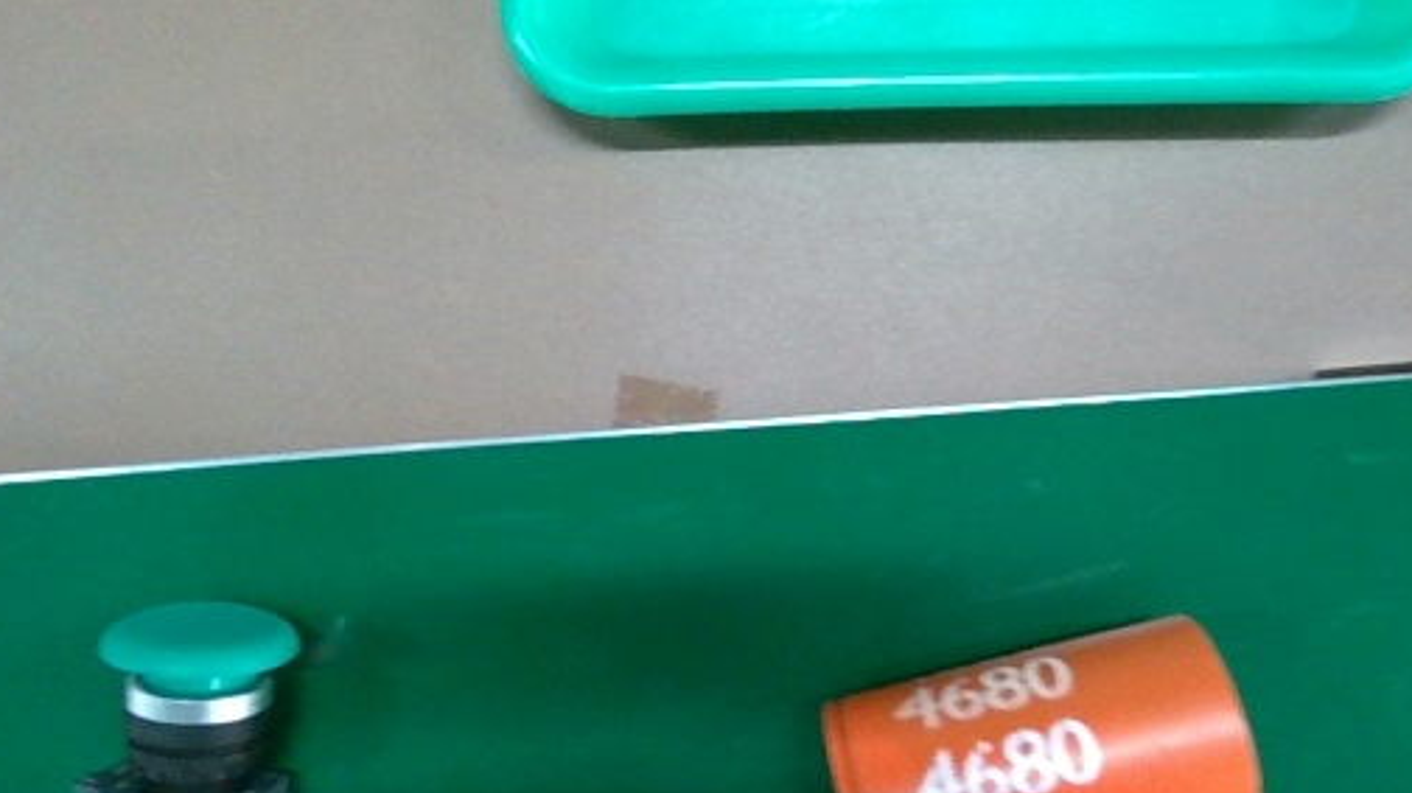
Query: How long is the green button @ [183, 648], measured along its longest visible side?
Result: about 1.7 inches
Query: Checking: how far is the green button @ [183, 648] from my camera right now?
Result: about 9.4 inches
